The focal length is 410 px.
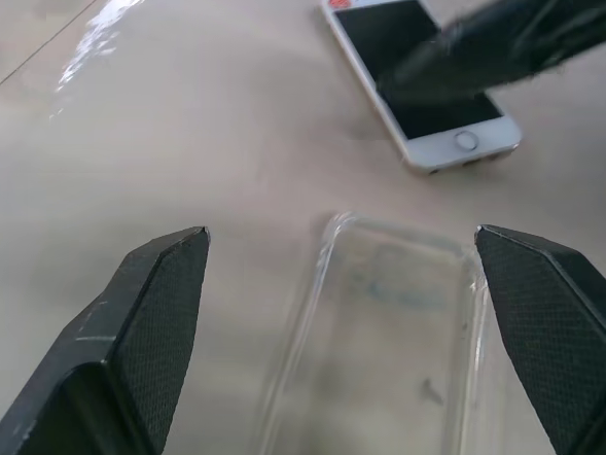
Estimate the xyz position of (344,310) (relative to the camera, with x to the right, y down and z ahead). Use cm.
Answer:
(1.5, 3.1, 15.0)

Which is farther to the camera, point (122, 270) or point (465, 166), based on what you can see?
point (465, 166)

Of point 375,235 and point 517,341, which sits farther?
point 375,235

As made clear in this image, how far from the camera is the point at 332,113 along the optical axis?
7.49 inches

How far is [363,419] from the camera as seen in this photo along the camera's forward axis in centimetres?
13.2

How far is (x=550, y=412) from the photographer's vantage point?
0.07 m

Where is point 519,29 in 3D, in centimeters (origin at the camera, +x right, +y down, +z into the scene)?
(6.0, -5.5, 11.0)

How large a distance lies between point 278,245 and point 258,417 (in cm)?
6.1

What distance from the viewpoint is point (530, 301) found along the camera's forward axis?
0.08 meters

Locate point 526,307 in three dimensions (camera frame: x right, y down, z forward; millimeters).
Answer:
(44, 16, 79)

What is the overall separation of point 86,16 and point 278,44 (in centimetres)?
10.2

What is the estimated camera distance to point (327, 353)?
142mm

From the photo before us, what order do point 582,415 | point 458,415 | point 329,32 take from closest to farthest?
point 582,415 < point 458,415 < point 329,32

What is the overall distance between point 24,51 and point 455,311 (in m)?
0.22

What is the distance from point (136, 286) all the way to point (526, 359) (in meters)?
0.07

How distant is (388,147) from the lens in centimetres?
18.2

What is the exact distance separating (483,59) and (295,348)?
0.11 m

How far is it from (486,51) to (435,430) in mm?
120

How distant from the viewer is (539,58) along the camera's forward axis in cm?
11.3

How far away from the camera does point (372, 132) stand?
0.19 m

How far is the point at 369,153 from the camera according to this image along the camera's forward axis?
7.08 inches

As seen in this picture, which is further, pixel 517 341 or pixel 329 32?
pixel 329 32

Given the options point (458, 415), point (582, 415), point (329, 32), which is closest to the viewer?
point (582, 415)
